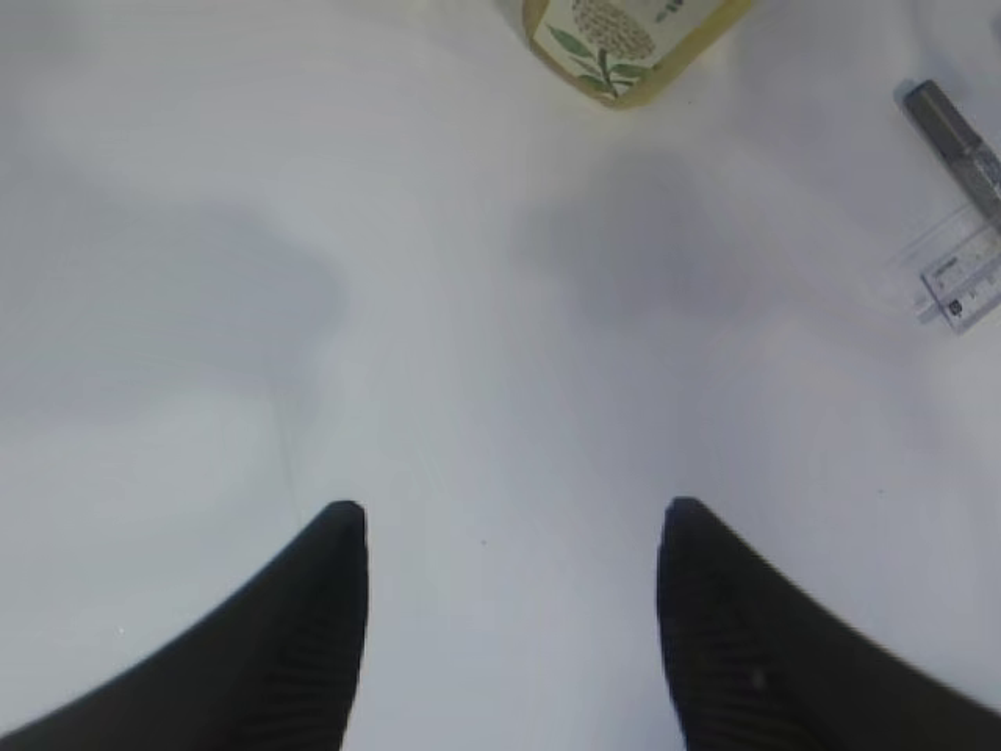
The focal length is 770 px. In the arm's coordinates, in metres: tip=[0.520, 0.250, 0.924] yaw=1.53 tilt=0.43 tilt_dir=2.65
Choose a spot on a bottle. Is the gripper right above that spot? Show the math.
Bottle: at (620, 50)
Where the gripper would land: (429, 454)
Gap right in the image: about 0.047 m
Gap up in the image: about 0.118 m
Image right, in the arm's axes = (cos(yaw), sin(yaw)) = (cos(1.53), sin(1.53)) = (0.041, 0.999)
Image up, in the arm's axes = (-sin(yaw), cos(yaw)) = (-0.999, 0.041)
Move = gap right * image right + gap up * image up = 0.047 * (0.041, 0.999) + 0.118 * (-0.999, 0.041) = (-0.116, 0.052) m
Goal = tip + move = (0.520, 0.250) + (-0.116, 0.052) = (0.404, 0.302) m
Length of the move = sqrt((-0.116)^2 + 0.052^2) = 0.127 m
Lined up (within 0.02 m)? 0.127 >= 0.02, so no
